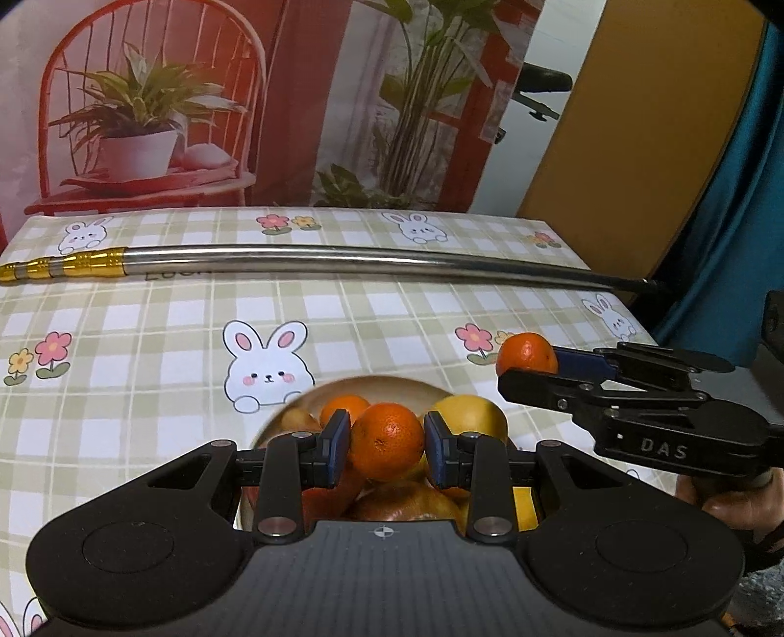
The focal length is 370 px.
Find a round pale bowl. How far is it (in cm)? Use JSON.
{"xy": [392, 384], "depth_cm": 24.2}
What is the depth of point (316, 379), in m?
0.255
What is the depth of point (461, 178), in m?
0.696
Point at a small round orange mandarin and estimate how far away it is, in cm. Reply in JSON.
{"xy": [386, 440], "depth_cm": 13.1}
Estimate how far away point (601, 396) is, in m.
0.128
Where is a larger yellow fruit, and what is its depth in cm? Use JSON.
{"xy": [473, 416], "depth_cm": 19.7}
